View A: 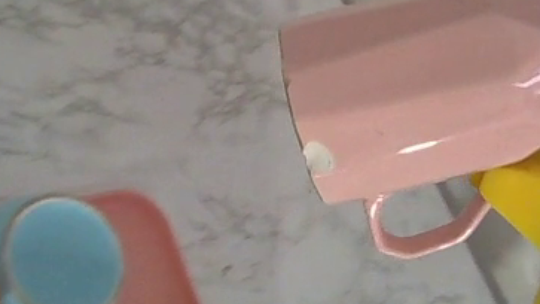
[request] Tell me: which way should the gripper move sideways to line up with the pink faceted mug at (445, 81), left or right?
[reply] right
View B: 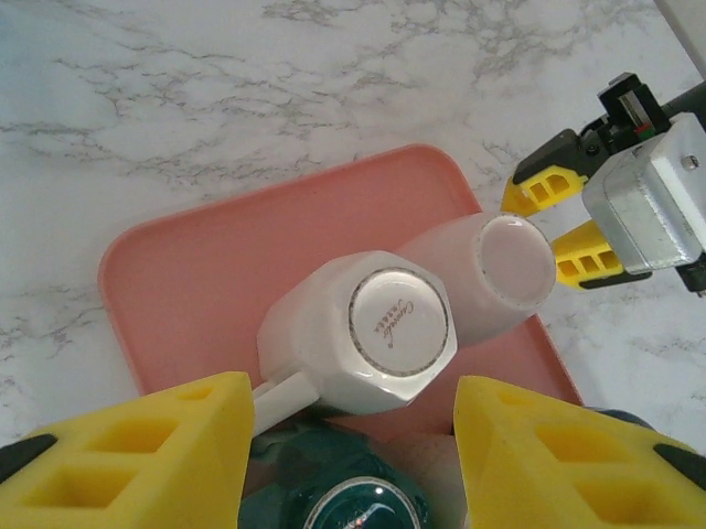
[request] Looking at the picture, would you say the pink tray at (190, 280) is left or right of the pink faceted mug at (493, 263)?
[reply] left
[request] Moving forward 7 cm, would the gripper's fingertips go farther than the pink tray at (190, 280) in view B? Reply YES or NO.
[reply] NO
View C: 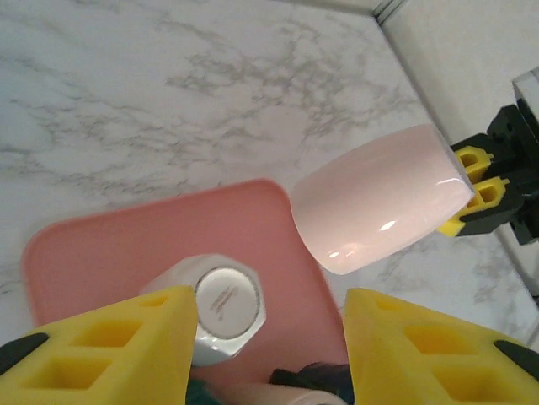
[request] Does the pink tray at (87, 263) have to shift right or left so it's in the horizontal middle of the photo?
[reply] right
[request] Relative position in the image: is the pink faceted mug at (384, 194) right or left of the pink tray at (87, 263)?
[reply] right
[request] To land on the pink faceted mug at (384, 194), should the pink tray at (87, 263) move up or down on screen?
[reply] up
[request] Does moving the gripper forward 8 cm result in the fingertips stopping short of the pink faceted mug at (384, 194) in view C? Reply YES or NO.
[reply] YES
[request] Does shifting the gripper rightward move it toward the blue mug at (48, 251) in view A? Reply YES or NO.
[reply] NO
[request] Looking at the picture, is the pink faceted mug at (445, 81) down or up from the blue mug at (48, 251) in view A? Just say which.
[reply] up
